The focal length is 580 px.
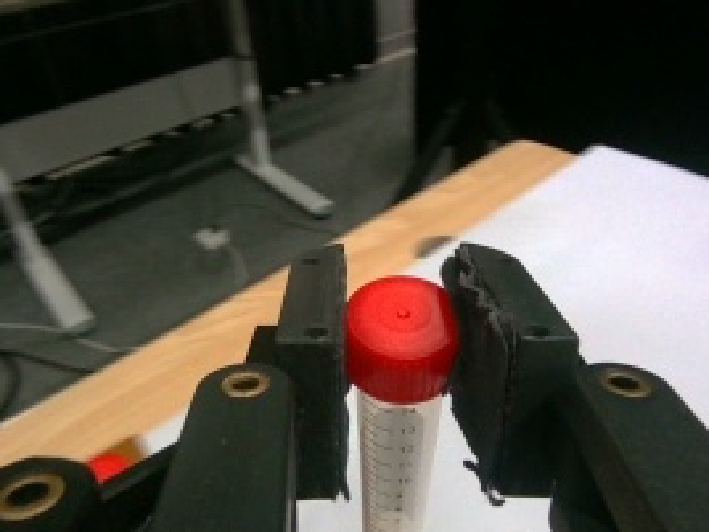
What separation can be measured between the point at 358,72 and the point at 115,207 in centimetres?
134.2

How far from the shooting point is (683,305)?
43.3 cm

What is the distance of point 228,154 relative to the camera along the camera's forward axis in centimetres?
207.9

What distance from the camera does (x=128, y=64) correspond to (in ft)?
5.859

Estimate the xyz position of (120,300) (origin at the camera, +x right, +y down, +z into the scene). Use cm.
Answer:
(-59.8, 8.8, 145.7)

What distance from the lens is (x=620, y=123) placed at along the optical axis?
1.203m

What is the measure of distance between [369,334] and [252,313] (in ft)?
1.330

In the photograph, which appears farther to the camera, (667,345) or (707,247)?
(707,247)

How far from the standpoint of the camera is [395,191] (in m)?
1.768

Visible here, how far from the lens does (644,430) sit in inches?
2.43

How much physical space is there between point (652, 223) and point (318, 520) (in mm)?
397

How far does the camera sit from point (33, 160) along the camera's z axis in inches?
59.09

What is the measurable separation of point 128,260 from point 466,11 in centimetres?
108.9

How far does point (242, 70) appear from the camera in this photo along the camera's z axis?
5.581ft

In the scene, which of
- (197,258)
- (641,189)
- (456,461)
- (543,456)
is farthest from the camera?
(197,258)

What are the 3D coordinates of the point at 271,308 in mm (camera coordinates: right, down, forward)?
(-70, 36, 484)

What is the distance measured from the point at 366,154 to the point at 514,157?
1.352 meters

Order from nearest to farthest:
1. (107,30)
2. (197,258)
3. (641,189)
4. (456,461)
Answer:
(456,461)
(641,189)
(197,258)
(107,30)

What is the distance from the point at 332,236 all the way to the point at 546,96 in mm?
652

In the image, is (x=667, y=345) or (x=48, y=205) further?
(x=48, y=205)

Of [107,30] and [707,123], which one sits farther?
[107,30]

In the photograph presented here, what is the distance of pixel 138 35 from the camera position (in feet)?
5.802

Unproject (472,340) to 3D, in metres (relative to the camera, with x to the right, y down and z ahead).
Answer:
(0.017, 0.011, 0.086)
